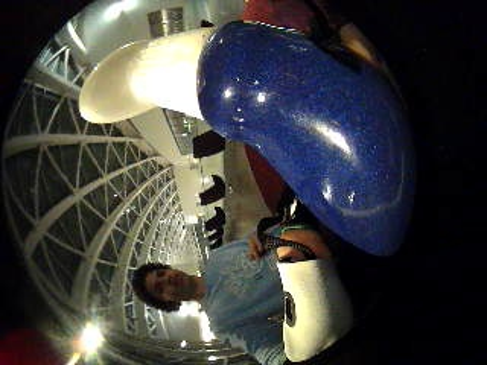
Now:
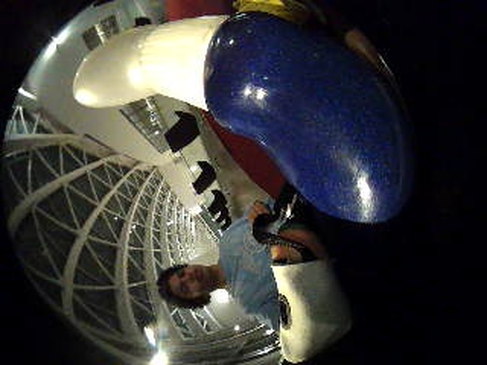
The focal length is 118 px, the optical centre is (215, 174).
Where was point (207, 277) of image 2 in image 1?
[186, 286]
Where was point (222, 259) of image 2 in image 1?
[207, 273]
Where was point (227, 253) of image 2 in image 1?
[212, 269]
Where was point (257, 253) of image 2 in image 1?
[247, 279]
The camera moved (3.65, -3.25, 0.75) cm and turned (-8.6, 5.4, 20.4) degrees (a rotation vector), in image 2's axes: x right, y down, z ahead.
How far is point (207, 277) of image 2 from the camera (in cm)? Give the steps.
In image 1: (186, 286)
Lens distortion: too large to triangulate
Depth by eye ≈ 37.6 cm
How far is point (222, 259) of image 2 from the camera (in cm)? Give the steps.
In image 1: (207, 273)
Lens distortion: too large to triangulate
Depth by eye ≈ 46.5 cm
